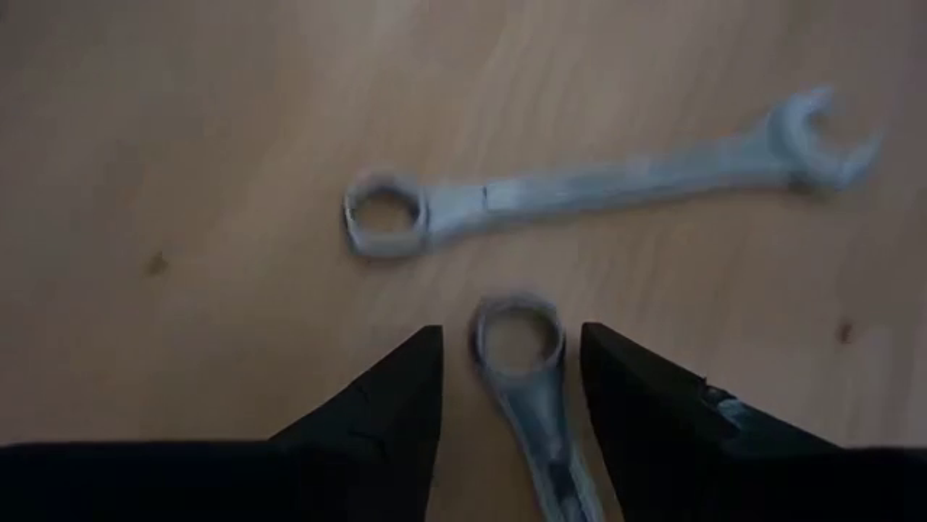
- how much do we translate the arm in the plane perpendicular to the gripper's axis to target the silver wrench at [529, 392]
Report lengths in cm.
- right: 0.5 cm and down: 1.0 cm
